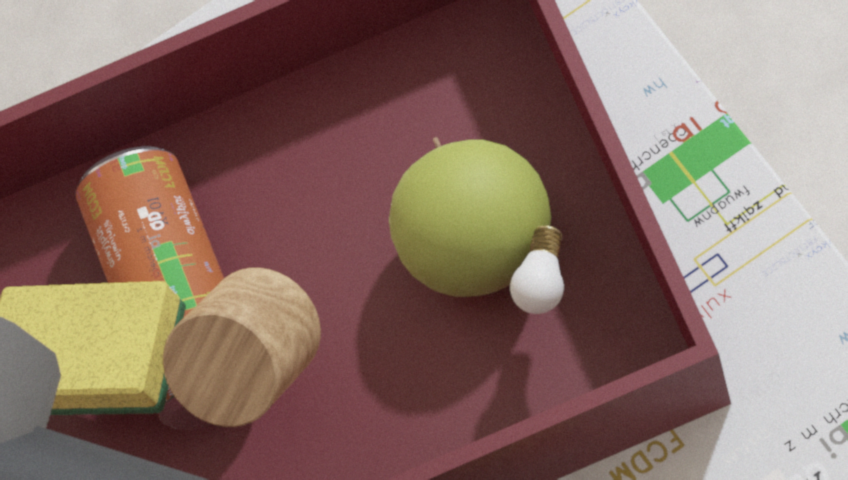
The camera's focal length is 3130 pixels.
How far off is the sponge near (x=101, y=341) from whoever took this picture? 146 cm.
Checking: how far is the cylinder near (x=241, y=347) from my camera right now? 141 cm.
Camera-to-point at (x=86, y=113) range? 154 cm.
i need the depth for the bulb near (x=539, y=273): 144 cm.
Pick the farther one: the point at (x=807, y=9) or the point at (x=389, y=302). The point at (x=807, y=9).
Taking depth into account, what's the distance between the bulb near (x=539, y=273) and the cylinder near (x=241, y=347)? 14 cm.
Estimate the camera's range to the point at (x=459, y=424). 150 cm.
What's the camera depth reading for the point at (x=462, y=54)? 157 cm.
